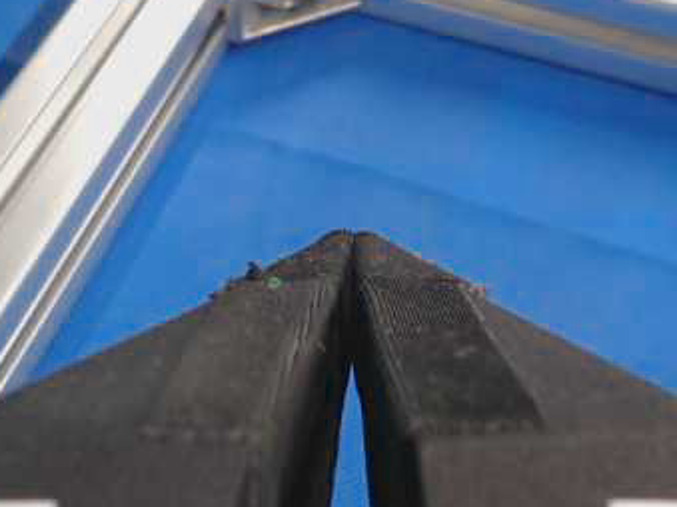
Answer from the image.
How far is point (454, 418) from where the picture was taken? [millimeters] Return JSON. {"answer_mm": 81}
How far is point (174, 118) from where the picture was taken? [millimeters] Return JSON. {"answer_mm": 322}
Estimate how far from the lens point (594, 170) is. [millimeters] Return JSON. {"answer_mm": 323}
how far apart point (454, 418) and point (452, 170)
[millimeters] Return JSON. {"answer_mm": 243}
